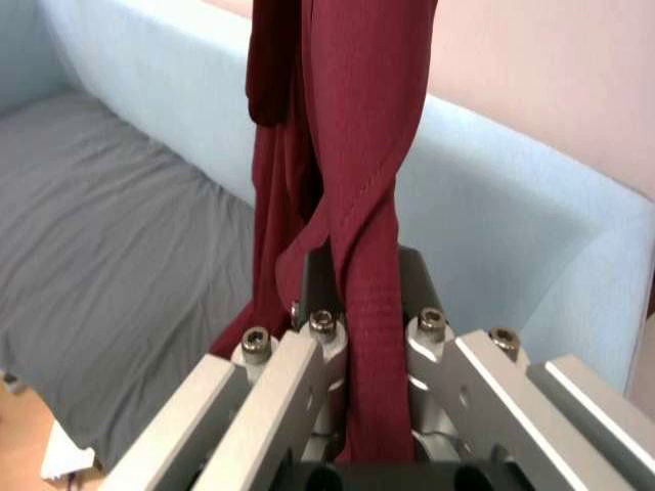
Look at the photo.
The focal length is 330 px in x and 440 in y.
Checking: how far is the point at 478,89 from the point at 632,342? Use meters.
About 0.420 m, straight-line.
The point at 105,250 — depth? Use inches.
It's 30.5 in away.
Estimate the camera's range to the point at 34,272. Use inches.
29.1 in.
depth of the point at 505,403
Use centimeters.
Depth: 6.4 cm.
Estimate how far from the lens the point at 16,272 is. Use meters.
Approximately 0.738 m.
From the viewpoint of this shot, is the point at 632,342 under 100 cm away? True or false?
true
